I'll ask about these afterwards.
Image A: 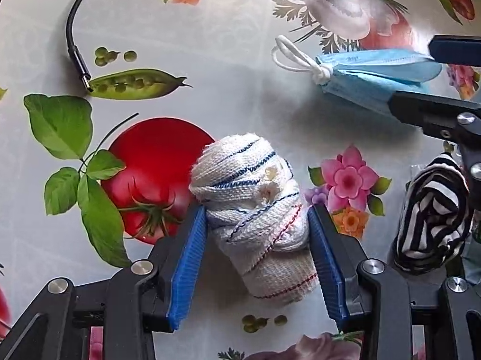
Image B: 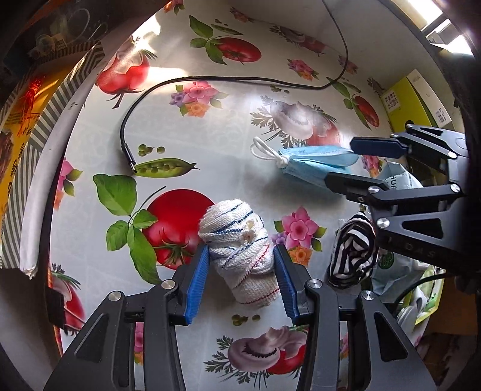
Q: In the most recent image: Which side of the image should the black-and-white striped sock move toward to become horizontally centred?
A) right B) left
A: B
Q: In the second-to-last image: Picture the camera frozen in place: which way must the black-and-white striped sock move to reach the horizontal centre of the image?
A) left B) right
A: A
